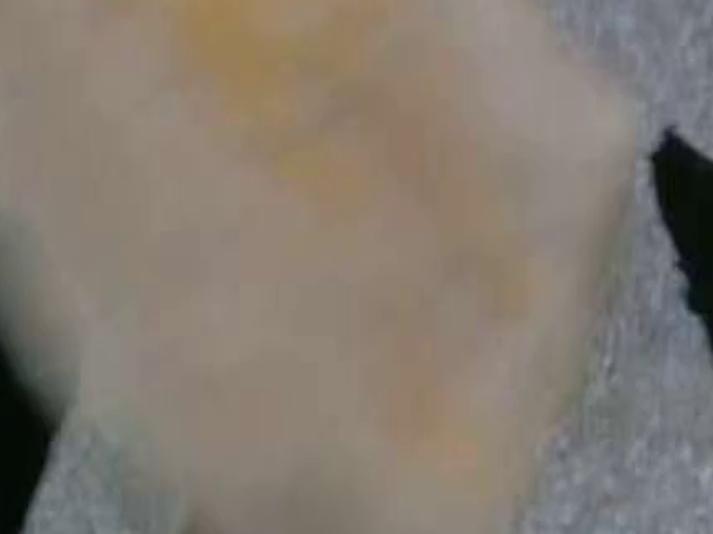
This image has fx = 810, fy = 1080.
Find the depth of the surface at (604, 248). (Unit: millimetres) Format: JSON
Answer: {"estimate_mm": 198}
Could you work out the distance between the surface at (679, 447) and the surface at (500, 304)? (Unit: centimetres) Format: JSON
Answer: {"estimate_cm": 5.5}
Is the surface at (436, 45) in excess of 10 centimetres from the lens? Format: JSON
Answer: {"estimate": true}
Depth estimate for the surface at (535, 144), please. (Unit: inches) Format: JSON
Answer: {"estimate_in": 7.7}
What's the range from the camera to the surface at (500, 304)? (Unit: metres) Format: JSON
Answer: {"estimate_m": 0.191}
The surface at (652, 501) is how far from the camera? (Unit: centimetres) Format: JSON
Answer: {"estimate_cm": 20.4}
